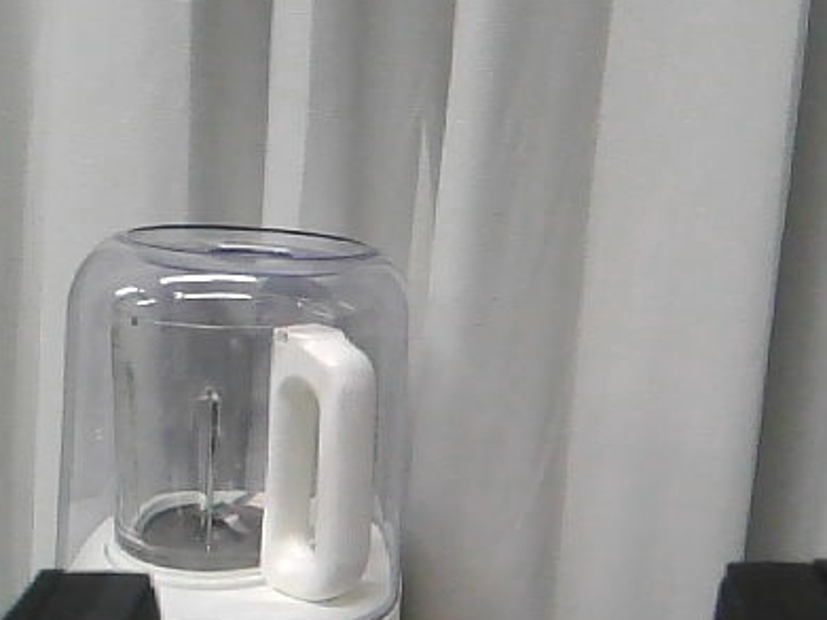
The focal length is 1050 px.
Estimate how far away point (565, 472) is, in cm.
75.7
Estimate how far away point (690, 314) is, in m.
0.728
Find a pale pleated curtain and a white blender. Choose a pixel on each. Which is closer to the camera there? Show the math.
Pale pleated curtain: at (652, 202), depth ≈ 72.3 cm
White blender: at (244, 585), depth ≈ 58.9 cm
Comparison: 58.9 < 72.3
Closer: white blender
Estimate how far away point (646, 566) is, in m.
0.759
